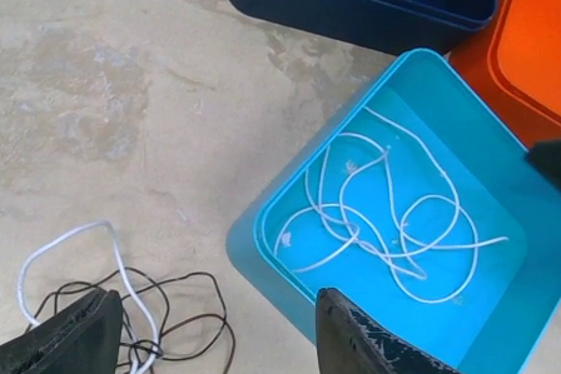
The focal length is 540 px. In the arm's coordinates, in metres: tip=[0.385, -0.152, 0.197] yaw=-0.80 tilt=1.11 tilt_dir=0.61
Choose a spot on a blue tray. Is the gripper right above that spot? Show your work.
Blue tray: at (477, 330)
Going straight down, the gripper lands at: (132, 327)
Gap right in the picture ≈ 0.244 m
Gap up in the picture ≈ 0.000 m
Picture right, in the arm's axes = (cos(yaw), sin(yaw)) = (cos(-0.80), sin(-0.80)) = (0.697, -0.717)
Picture up, in the arm's axes = (-sin(yaw), cos(yaw)) = (0.717, 0.697)
Move = gap right × picture right + gap up × picture up = 0.244 × (0.697, -0.717) + 0.000 × (0.717, 0.697) = (0.170, -0.175) m
Goal = tip + move = (0.385, -0.152) + (0.170, -0.175) = (0.555, -0.327) m
Length of the move = √(0.170² + (-0.175)²) = 0.244 m
Lined up (within 0.02 m)? 0.244 ≥ 0.02, so no
